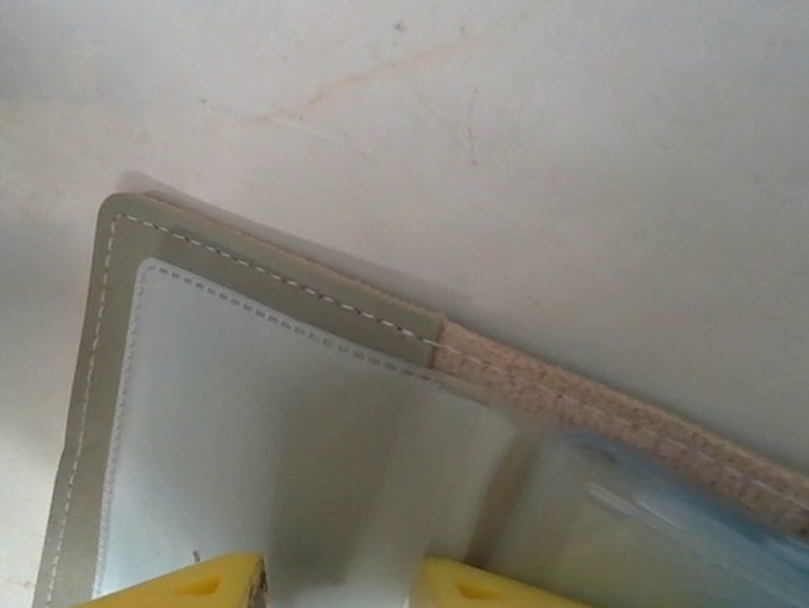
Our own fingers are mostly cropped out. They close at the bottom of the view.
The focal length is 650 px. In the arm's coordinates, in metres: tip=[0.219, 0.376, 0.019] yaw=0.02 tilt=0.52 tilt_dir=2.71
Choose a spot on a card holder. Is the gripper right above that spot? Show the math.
Card holder: at (254, 420)
Where the gripper would land: (355, 564)
Offset right in the picture ≈ -0.019 m
Offset up in the picture ≈ 0.020 m
Picture right, in the arm's axes = (cos(yaw), sin(yaw)) = (cos(0.02), sin(0.02)) = (1.000, 0.020)
Picture up, in the arm's axes = (-sin(yaw), cos(yaw)) = (-0.020, 1.000)
Move = offset right × picture right + offset up × picture up = -0.019 × (1.000, 0.020) + 0.020 × (-0.020, 1.000) = (-0.019, 0.020) m
Target = tip + move = (0.219, 0.376) + (-0.019, 0.020) = (0.200, 0.396) m
Distance to move = √((-0.019)² + 0.020²) = 0.028 m
Lined up (within 0.02 m)? 0.028 ≥ 0.02, so no
